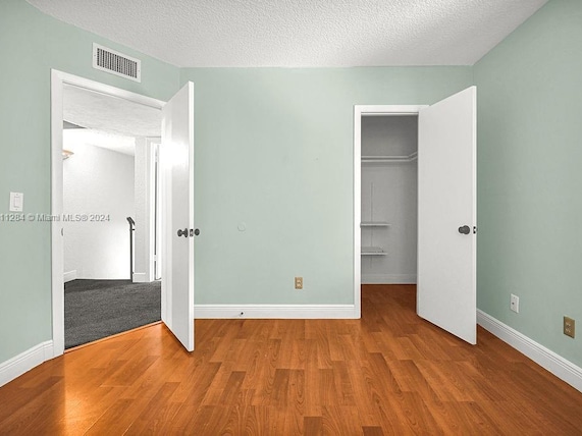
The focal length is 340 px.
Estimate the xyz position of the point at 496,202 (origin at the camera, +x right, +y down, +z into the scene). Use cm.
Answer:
(171, -13, 279)

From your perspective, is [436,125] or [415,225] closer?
[436,125]

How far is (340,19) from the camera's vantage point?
2473 mm

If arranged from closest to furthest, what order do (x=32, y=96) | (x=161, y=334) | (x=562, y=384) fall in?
(x=562, y=384) → (x=32, y=96) → (x=161, y=334)

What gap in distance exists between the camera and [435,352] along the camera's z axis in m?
2.44

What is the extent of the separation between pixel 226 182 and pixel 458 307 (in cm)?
233

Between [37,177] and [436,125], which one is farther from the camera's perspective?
[436,125]

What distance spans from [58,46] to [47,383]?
2.29m

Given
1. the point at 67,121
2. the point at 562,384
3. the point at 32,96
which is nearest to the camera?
the point at 562,384

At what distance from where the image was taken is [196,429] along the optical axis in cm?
161

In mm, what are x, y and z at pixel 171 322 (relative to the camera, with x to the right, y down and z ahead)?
(-1018, 895, 2971)

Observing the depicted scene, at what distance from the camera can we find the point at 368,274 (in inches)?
193

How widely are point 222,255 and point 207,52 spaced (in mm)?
1846

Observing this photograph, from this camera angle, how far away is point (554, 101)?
2.16 metres

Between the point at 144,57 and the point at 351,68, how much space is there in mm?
1887

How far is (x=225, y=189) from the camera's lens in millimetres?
3347

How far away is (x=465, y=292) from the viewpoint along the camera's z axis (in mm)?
2656

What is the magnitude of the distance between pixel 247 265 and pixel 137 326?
1.12 meters

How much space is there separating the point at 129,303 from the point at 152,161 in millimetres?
2335

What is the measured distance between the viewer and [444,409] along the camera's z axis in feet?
5.67

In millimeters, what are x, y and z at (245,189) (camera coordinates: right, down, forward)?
(-442, -271, 3342)

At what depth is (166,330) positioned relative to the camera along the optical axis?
3.06 metres

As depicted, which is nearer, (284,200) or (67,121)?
(284,200)
